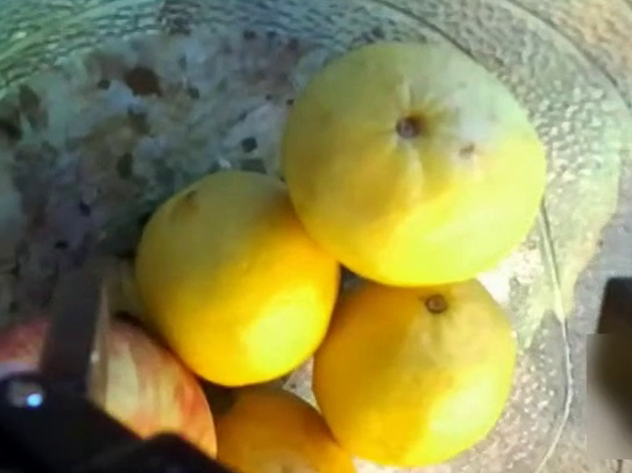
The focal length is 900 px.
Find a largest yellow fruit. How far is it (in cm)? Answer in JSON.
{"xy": [414, 161], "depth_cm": 20.5}
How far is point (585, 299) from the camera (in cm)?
30.6
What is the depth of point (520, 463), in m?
0.346
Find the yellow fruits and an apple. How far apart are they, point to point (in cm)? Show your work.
Yellow fruits: at (415, 373), depth ≈ 24.9 cm
Apple: at (157, 381), depth ≈ 23.5 cm
Offset across the image ≈ 7.1 cm
Depth offset = 24.9 - 23.5 = 1.4 cm
Total distance = sqrt(offset across the image^2 + depth offset^2) = sqrt(7.1^2 + 1.4^2) = 7.2 cm
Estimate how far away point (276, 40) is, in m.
0.275
